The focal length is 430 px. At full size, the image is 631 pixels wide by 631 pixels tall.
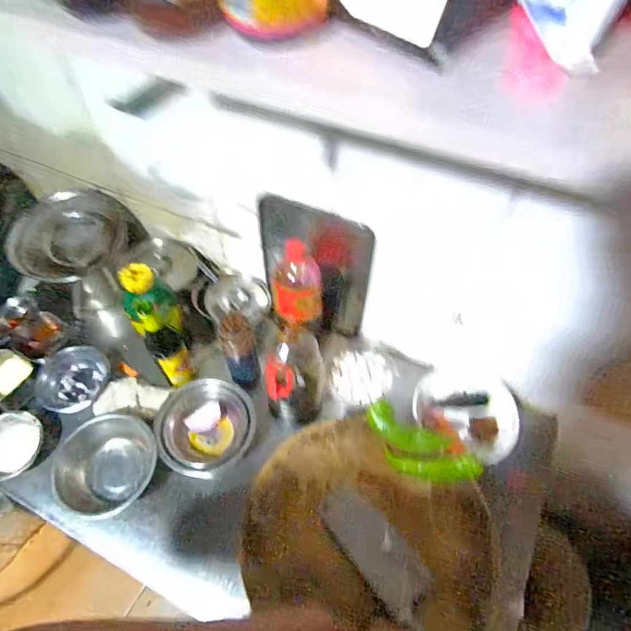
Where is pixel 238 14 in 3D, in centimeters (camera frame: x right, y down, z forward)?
(-5.1, -19.5, 29.2)

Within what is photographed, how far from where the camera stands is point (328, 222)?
0.776 metres

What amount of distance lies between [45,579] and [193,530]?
1.304 meters

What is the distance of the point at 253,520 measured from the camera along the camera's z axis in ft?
2.189

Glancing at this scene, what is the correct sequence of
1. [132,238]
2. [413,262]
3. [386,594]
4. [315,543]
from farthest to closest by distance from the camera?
1. [132,238]
2. [413,262]
3. [315,543]
4. [386,594]

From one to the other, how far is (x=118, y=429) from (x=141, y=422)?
43 millimetres

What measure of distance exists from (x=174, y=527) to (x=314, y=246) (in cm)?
58.6

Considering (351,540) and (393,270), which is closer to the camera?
(351,540)

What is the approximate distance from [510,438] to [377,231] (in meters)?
0.477

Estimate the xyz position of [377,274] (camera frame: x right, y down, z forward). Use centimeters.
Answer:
(13.3, -8.6, 93.3)

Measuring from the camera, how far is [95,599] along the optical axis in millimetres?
1518

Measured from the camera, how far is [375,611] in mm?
584

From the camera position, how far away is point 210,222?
35.40 inches

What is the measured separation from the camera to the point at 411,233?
89.1 cm

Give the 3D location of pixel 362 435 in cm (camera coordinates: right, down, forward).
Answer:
(8.1, 21.0, 73.5)

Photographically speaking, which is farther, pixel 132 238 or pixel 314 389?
pixel 132 238

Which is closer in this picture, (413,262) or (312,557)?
(312,557)

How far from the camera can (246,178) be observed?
835 millimetres

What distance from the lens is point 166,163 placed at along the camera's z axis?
2.665 ft

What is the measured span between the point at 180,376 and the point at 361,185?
20.71 inches

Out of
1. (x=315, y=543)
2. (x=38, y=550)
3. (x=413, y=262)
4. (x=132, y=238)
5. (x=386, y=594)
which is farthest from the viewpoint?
(x=38, y=550)

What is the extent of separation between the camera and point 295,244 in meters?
0.713

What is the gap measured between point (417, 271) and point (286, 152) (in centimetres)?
35.1
